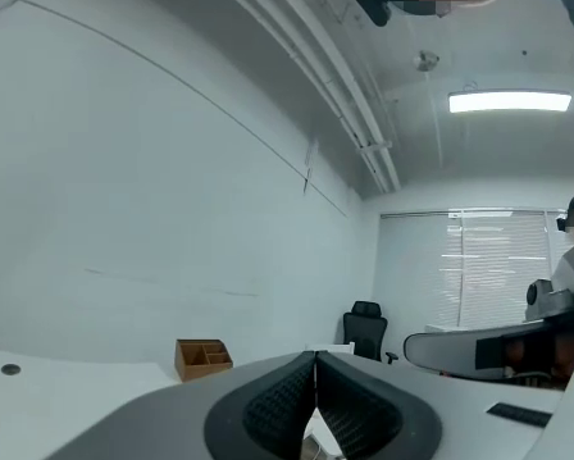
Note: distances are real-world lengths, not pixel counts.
How far apart, point to point, are point (209, 217) and point (454, 319)?
about 2.544 m
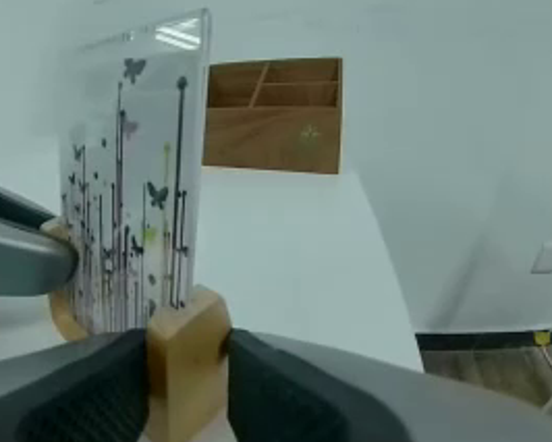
How far apart, point to point, are point (432, 318) and point (123, 262)?
about 1.071 m
